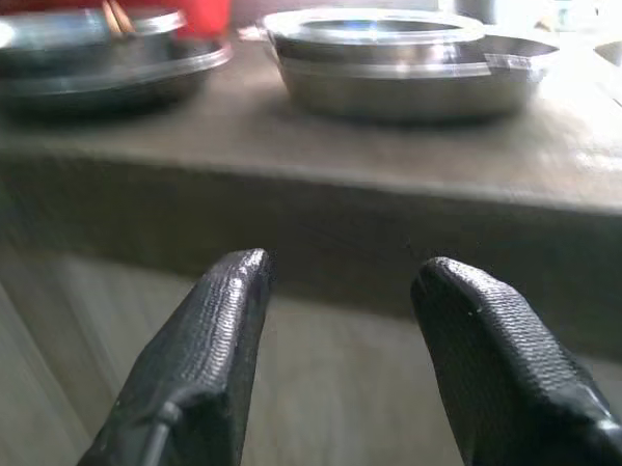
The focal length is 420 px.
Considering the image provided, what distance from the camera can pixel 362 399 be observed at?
295 mm

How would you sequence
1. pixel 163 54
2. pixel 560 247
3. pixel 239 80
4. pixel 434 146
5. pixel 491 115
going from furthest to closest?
pixel 239 80, pixel 163 54, pixel 491 115, pixel 434 146, pixel 560 247

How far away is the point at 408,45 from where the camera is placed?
0.221 metres

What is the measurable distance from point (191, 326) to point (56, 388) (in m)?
0.412

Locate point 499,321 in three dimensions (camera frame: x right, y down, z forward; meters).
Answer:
(0.030, 0.014, 0.066)

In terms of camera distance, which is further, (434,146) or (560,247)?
(434,146)

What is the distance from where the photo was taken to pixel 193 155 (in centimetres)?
21.3

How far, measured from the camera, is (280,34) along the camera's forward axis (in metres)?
0.245

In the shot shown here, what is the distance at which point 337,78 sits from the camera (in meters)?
0.227

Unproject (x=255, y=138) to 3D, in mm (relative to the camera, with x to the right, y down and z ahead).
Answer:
(-30, -52, 230)

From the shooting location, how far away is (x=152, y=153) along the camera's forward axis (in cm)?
21.8

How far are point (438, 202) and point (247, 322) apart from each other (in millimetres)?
120

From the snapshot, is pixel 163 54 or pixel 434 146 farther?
pixel 163 54

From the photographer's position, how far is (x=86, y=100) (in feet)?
0.811

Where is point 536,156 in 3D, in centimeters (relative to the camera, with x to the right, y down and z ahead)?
(10.7, -3.6, 19.7)

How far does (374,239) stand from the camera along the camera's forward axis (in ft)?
0.616

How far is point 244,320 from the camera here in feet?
0.231

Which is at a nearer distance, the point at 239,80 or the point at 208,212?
the point at 208,212

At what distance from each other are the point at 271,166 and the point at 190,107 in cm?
12.5

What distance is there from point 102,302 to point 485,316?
0.326 m

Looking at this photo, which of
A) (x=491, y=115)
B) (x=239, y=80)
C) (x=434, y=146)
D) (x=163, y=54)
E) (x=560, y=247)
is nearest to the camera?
(x=560, y=247)

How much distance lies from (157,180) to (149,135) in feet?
0.148

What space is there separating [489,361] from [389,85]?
0.599ft
